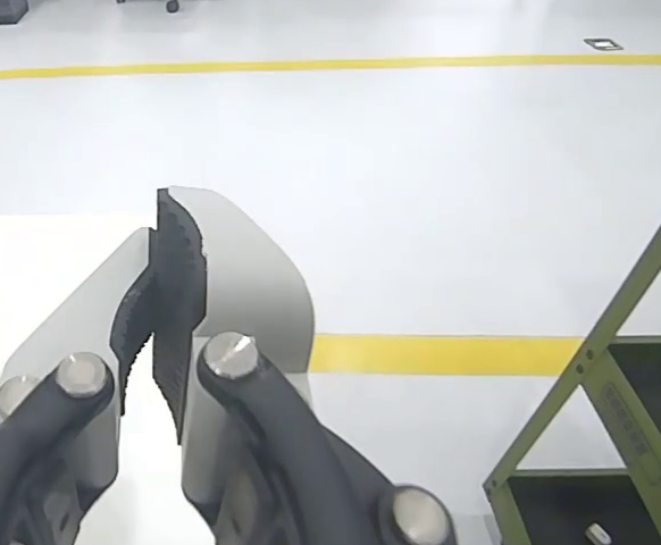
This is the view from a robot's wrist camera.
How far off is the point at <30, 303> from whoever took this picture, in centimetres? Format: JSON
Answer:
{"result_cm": 45.0}
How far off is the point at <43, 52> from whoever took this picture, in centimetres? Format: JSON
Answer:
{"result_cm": 219.0}
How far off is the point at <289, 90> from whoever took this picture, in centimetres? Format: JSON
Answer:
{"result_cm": 208.4}
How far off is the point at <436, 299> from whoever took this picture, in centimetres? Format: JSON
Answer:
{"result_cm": 138.1}
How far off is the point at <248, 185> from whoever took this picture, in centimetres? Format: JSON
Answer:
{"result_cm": 161.9}
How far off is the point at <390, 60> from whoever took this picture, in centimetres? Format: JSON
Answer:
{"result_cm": 230.6}
